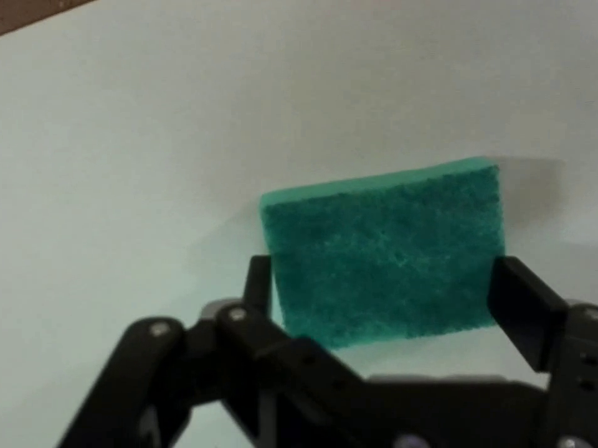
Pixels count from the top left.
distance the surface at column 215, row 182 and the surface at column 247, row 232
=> approx. 2.3 cm
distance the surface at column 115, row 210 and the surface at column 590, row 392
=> approx. 15.8 cm
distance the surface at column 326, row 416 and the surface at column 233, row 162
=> approx. 11.3 cm
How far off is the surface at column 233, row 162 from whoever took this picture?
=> approx. 17.1 cm
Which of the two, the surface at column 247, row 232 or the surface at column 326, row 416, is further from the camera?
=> the surface at column 247, row 232
